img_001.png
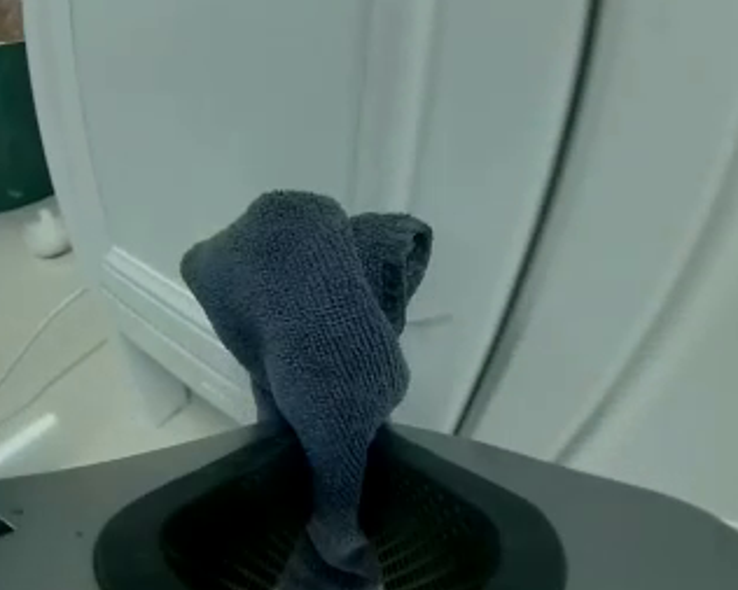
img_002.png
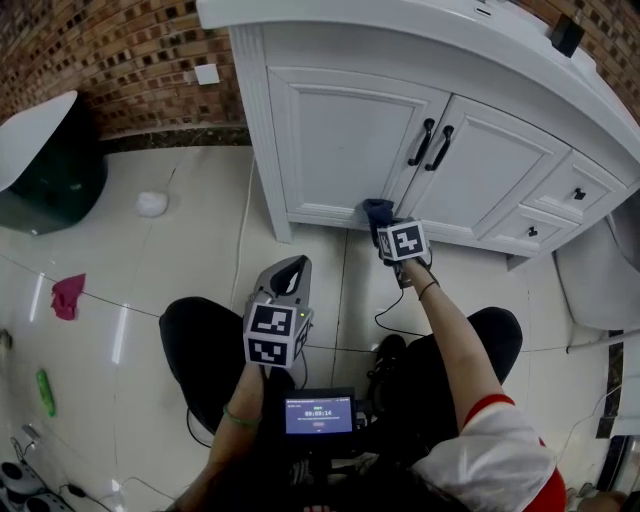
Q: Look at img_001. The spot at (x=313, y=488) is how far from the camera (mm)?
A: 94
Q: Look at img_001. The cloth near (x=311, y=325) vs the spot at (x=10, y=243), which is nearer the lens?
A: cloth near (x=311, y=325)
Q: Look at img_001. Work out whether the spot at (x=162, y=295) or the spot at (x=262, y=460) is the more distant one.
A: spot at (x=162, y=295)
